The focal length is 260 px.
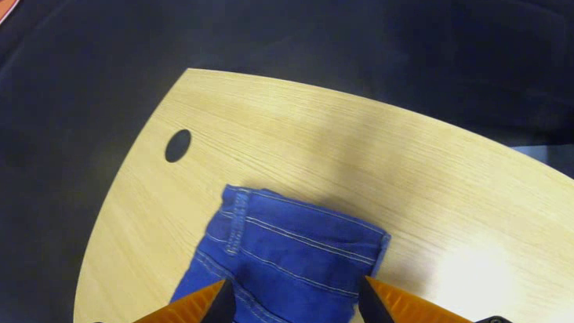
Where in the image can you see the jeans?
[288, 266]

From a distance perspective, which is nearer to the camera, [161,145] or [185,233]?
[185,233]

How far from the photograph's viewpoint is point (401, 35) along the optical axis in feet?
1.671

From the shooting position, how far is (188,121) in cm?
37.2

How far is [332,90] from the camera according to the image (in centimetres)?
28.2

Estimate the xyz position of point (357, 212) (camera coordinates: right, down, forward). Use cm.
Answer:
(6.1, 5.0, 20.7)

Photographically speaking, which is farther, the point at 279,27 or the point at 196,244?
the point at 279,27

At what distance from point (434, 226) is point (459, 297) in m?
0.074

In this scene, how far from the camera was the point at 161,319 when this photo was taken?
0.082m

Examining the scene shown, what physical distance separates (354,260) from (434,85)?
28.24 inches

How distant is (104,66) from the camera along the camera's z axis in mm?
300

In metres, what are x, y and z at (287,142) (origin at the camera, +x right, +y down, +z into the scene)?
(0.000, -0.024, 0.271)

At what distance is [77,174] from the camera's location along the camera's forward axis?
1.091 ft

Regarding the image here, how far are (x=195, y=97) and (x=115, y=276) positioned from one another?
1.229 ft

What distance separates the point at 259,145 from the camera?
286 mm

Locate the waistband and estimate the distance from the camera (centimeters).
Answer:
(303,220), 18.7 centimeters

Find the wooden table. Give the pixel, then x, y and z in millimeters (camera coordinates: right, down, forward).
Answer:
(477,157), at (172, -8, 181)

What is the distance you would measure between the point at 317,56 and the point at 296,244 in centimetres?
49.4

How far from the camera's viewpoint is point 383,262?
0.179 meters
